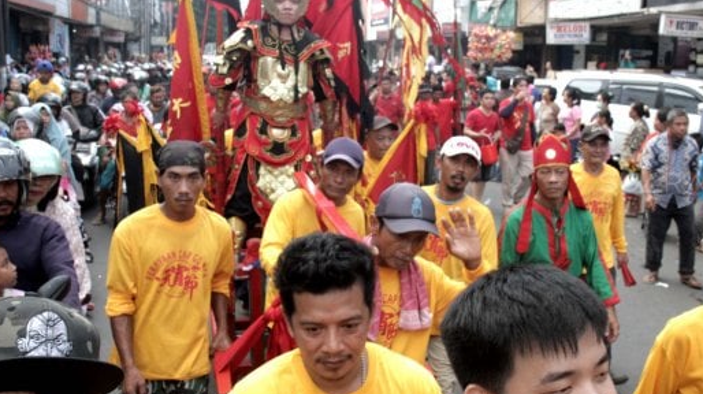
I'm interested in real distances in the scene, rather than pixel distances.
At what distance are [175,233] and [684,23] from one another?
60.2 ft

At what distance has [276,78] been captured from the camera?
5932 millimetres

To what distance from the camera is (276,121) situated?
19.5ft

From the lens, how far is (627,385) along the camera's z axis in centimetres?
574

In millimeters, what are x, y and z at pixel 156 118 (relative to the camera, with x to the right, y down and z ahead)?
(-2752, -1110, 11213)

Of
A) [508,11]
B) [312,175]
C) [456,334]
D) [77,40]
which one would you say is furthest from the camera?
[77,40]

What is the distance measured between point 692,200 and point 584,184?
98.5 inches

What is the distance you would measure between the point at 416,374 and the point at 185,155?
5.61 feet

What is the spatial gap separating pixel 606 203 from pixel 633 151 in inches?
231

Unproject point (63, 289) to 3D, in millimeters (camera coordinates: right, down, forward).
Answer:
(-851, 273, 2355)

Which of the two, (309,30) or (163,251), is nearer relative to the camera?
(163,251)

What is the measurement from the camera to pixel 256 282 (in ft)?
16.0

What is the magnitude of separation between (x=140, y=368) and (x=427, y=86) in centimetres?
1113

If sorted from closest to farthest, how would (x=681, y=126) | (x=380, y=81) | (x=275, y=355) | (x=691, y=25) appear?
1. (x=275, y=355)
2. (x=681, y=126)
3. (x=380, y=81)
4. (x=691, y=25)

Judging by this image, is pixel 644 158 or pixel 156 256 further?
pixel 644 158

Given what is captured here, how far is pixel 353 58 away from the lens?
689 cm

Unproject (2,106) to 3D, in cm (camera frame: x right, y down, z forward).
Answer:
(-522, -136, 1185)

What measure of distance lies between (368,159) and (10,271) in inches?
158

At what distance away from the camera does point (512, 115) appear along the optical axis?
10.8m

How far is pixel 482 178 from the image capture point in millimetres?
10757

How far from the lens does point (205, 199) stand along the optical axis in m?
5.88

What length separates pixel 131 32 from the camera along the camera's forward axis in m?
60.4

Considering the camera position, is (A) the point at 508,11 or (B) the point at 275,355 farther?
(A) the point at 508,11
